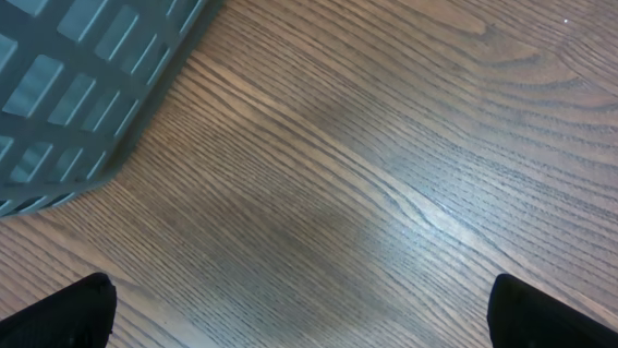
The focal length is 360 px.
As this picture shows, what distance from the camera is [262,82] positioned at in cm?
25.3

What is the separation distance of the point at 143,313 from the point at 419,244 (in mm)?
198

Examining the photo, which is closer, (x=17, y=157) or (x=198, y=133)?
(x=17, y=157)

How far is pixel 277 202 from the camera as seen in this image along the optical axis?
0.808ft

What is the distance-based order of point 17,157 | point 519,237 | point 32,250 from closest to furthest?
1. point 17,157
2. point 519,237
3. point 32,250

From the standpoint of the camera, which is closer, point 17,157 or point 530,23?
point 17,157

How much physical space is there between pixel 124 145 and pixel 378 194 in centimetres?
17.2

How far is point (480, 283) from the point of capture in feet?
0.284

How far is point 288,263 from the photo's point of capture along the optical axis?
0.243m

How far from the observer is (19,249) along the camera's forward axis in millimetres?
257

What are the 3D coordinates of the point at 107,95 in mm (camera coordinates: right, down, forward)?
(-103, -40, 175)

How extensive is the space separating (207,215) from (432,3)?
21.8 centimetres

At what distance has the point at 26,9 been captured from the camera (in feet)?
0.387

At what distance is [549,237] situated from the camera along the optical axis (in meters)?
0.233

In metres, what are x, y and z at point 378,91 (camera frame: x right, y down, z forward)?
(0.048, -0.058, 0.247)

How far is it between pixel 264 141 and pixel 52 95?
5.18 inches

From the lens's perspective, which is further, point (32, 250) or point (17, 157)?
point (32, 250)

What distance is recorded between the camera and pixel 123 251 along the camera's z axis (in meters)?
0.251

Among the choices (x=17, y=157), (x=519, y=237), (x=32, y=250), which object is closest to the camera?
(x=17, y=157)

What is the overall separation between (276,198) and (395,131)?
9.4cm

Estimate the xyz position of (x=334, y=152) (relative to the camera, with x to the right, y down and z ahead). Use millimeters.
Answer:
(17, -15, 246)

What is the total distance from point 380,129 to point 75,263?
24.1 centimetres

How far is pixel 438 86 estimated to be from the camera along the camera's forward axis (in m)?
0.245
